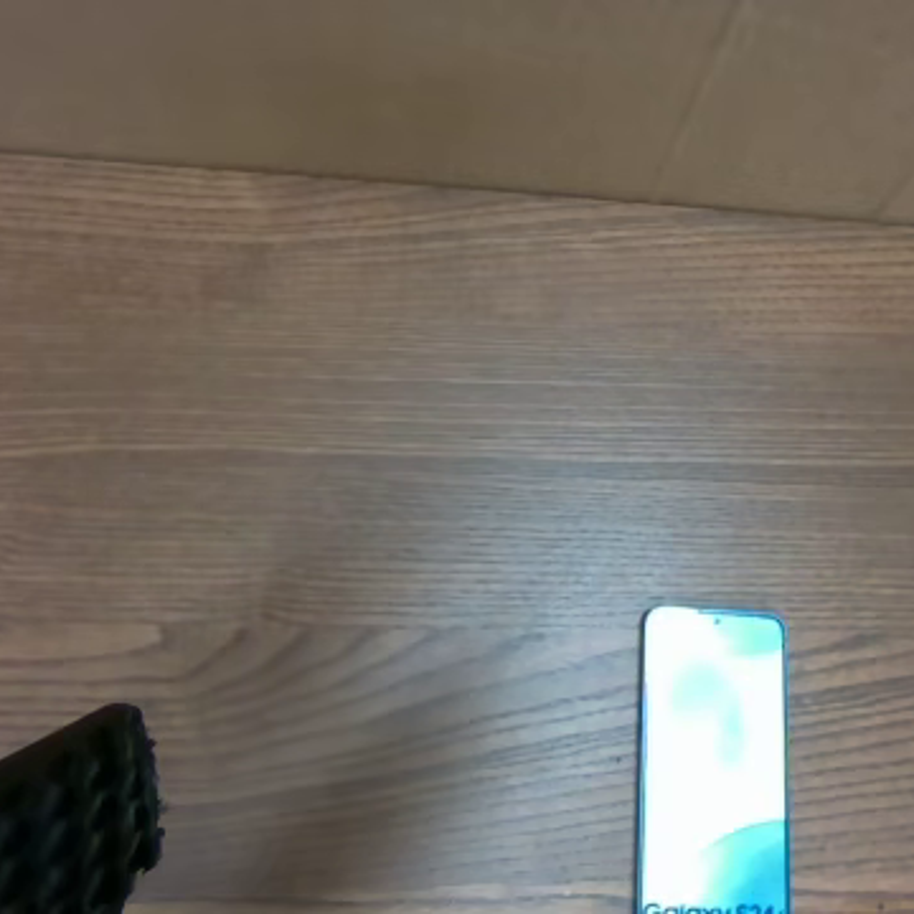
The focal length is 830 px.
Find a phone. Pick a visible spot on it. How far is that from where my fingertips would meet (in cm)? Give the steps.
Where the fingertips would meet: at (544, 750), depth: about 9.5 cm
Phone: at (712, 834), depth: about 40.3 cm
Ahead = object depth - fingertip depth = 40.3 - 9.5 = 30.8 cm
Right of the fingertips: about 7.9 cm
Down from the fingertips: about 15.0 cm
Total distance = sqrt(ahead^2 + right^2 + down^2) = sqrt(30.8^2 + 7.9^2 + 15.0^2) = 35.2 cm
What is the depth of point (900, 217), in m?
0.519
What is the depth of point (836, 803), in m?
0.423
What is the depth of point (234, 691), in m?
0.395
